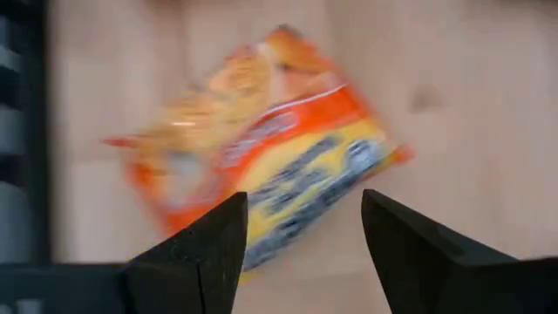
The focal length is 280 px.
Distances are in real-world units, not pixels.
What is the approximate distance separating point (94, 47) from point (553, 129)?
1.038ft

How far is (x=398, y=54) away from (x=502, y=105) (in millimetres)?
76

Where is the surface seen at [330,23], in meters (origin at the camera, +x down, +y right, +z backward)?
(-0.093, 0.036, -0.194)

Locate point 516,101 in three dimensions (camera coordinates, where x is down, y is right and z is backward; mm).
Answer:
(-37, 159, -185)

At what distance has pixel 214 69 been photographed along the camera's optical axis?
0.637 feet

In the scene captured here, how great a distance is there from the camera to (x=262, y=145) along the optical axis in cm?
15.8

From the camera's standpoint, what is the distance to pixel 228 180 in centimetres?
15.6

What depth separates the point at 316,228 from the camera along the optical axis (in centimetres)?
18.7

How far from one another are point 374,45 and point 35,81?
0.764 ft

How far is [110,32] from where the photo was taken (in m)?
0.199

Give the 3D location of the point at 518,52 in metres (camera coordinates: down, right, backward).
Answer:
(-0.070, 0.161, -0.187)

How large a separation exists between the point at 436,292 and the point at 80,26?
0.255 meters

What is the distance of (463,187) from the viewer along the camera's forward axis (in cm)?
18.4

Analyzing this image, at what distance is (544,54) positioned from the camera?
0.612 feet

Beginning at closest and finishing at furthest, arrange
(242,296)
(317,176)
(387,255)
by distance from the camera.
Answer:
(387,255)
(317,176)
(242,296)

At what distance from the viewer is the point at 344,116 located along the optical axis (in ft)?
0.533

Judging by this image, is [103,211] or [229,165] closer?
[229,165]

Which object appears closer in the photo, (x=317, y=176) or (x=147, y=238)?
(x=317, y=176)

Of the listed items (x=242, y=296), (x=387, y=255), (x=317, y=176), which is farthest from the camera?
(x=242, y=296)

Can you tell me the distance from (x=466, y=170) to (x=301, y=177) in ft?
0.377

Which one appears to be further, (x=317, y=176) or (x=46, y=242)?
(x=46, y=242)

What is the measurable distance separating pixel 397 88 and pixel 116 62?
195mm

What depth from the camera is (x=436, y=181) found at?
185 mm
